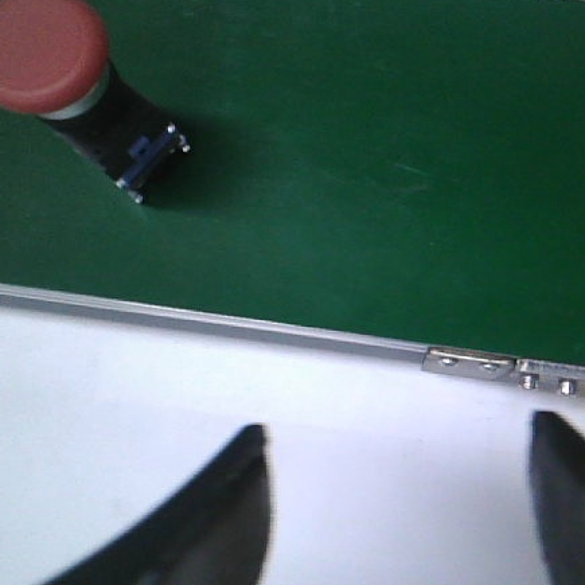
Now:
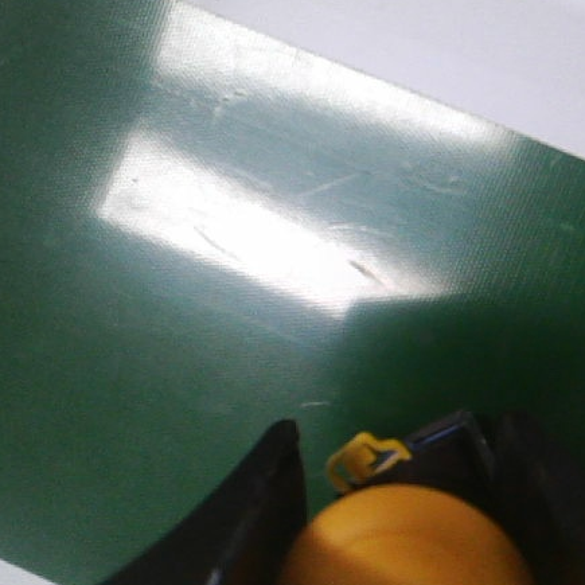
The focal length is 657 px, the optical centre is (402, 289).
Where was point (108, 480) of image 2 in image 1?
[97, 220]
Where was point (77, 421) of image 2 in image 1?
[70, 191]
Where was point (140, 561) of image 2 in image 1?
on the gripper
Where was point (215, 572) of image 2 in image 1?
on the gripper
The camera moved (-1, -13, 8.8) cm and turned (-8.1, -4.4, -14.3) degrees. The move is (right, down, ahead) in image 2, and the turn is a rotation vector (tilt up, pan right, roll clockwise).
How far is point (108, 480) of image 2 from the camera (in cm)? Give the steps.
Match in image 1: (97, 220)
Lens distortion: small
Without the rotation = (97, 220) rotated by (8.1, 4.4, 14.3) degrees = (185, 61)
Shift in y = 61 - 480 = -419 px
Pixels from centre = 61 - 289 = -228 px
Depth = (focal length · move down - pixels from centre · move ahead) / shift = (657 · (-13) - (-228) · 8.8) / (-419) = (-8541 - (-2006.4)) / (-419) = -6534.6 / (-419) = 15.6 cm
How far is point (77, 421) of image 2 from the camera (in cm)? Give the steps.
Match in image 1: (70, 191)
Lens distortion: small
Without the rotation = (70, 191) rotated by (8.1, 4.4, 14.3) degrees = (165, 25)
Shift in y = 25 - 421 = -396 px
Pixels from centre = 25 - 289 = -264 px
Depth = (focal length · move down - pixels from centre · move ahead) / shift = (657 · (-13) - (-264) · 8.8) / (-396) = (-8541 - (-2323.2)) / (-396) = -6217.8 / (-396) = 15.7 cm
